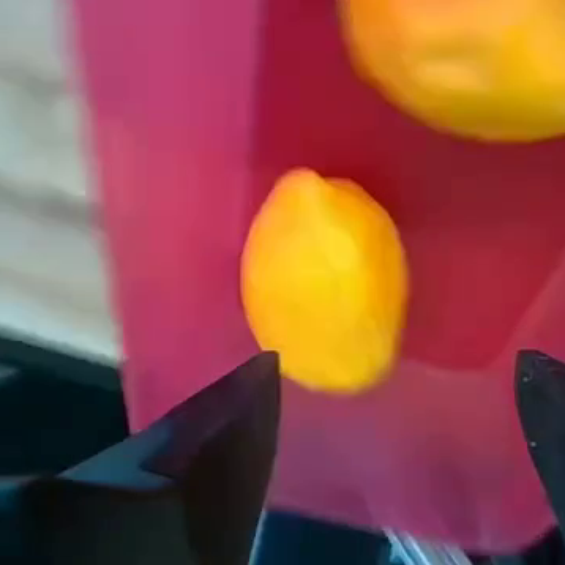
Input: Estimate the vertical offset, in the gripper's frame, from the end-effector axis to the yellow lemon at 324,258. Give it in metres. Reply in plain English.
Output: Shift 0.018 m up to line up.
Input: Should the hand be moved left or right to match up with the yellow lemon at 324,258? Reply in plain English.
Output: Should be left.
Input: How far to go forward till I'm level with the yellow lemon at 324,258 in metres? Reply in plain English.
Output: About 0.024 m along the axis.
